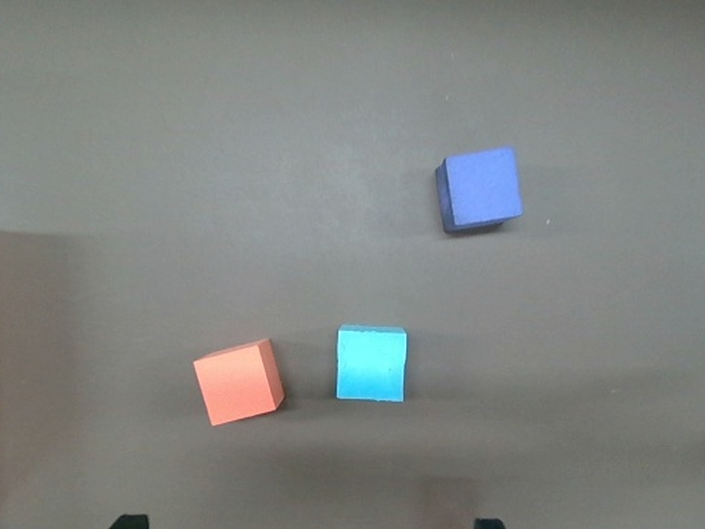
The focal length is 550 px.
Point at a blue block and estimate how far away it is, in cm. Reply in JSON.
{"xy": [370, 351], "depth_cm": 47.9}
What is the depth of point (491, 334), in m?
0.53
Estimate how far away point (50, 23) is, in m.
0.51
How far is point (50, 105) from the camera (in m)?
0.52
